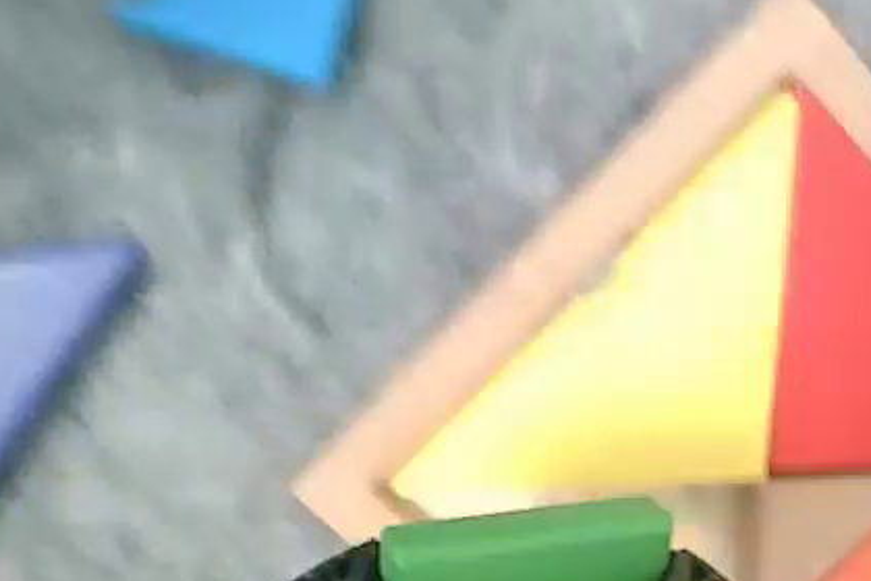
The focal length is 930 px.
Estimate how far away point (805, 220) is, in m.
0.161
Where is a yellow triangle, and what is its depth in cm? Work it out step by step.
Position in the image: (641, 389)
Endpoints: (593, 292), (764, 464)
Span in the image = √((764 − 593)² + (464 − 292)²) = 243 px
Actual span ≈ 4.5 cm
Distance = focal length × actual span ÷ span in the image = 930 × 4.5 ÷ 243 = 17.2 cm
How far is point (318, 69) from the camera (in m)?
0.150
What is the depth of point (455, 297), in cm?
16.9
